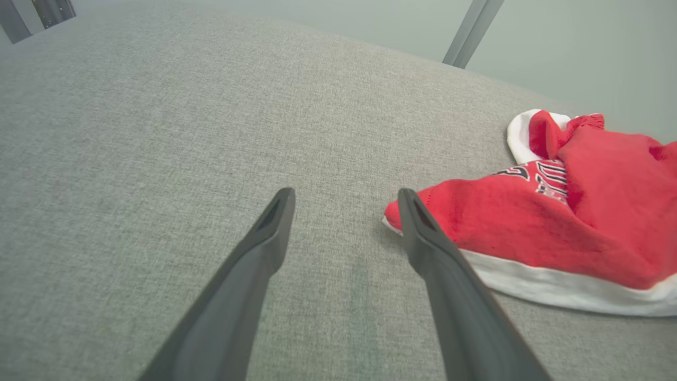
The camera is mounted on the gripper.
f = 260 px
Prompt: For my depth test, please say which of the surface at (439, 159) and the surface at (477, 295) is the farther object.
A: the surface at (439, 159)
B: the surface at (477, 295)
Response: A

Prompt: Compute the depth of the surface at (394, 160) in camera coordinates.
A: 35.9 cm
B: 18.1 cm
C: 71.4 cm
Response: B

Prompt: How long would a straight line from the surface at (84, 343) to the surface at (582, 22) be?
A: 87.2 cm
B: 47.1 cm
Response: A

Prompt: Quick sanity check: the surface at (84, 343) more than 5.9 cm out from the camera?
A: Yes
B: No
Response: A

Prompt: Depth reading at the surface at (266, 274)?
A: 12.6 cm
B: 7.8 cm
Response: B

